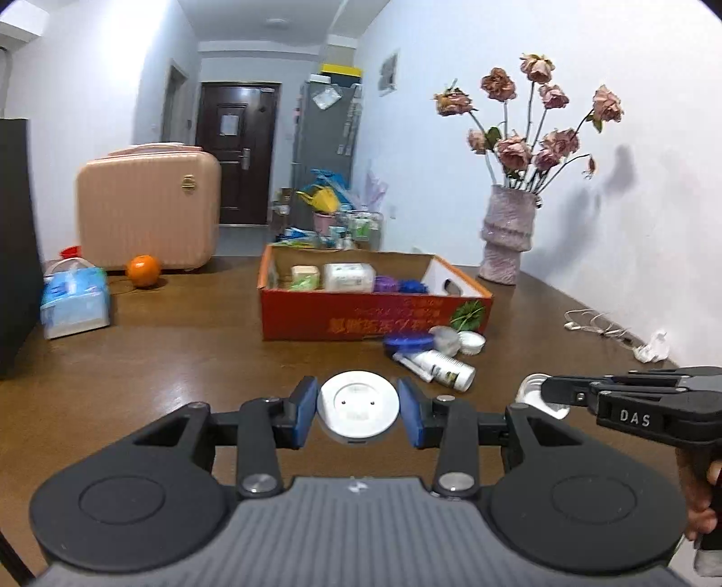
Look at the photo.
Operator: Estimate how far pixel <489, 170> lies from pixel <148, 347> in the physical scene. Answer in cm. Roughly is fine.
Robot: The distance is about 128 cm.
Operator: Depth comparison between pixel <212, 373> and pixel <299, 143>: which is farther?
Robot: It would be pixel <299, 143>.
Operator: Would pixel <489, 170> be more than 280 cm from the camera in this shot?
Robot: no
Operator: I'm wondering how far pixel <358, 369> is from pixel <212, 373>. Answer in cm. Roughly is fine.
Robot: My estimate is 17 cm.
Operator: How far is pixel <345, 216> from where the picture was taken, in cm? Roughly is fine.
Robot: 229 cm.
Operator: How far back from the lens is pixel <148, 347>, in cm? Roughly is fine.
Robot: That's 36 cm.
